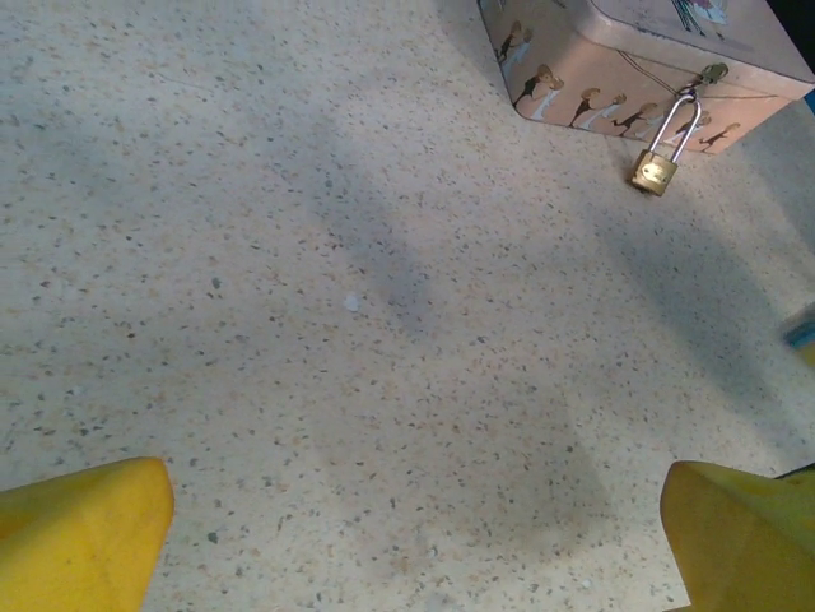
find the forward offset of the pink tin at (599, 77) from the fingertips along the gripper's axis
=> Along the tool axis, the pink tin at (599, 77) sits beyond the tool tip by 30.4 centimetres.
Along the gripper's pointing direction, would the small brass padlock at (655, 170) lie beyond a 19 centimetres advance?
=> Yep.
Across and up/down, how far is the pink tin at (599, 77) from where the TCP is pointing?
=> The gripper is lined up with the pink tin at (599, 77) once it moves 12.4 centimetres right and 5.9 centimetres up.
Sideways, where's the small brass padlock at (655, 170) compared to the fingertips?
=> With respect to the gripper tips, the lateral displacement of the small brass padlock at (655, 170) is 17.9 centimetres right.
